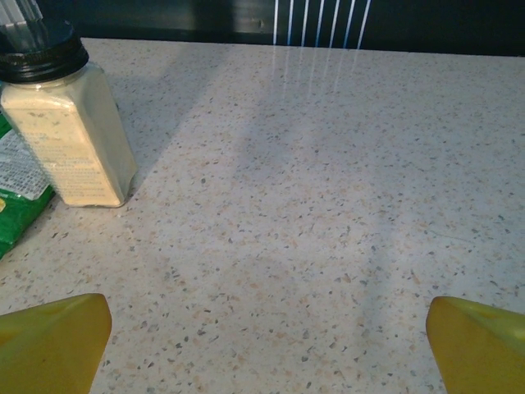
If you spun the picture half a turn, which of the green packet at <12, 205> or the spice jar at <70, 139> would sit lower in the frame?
the spice jar
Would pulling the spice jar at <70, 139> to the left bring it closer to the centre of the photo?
no
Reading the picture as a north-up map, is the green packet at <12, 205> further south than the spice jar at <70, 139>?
yes
